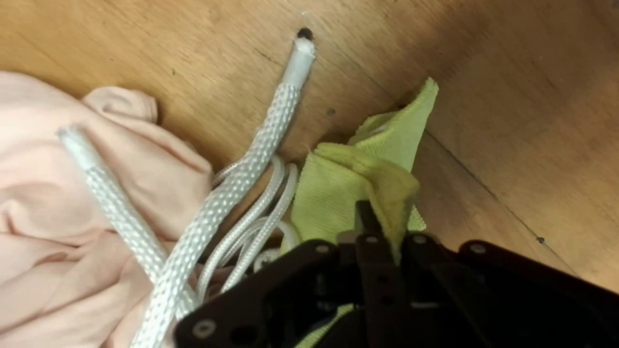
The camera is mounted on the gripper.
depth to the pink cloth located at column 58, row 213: 18.7cm
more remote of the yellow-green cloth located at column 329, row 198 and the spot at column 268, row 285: the yellow-green cloth located at column 329, row 198
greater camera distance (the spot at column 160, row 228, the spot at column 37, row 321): the spot at column 160, row 228
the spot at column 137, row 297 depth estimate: 17.9cm
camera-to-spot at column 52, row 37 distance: 21.1cm
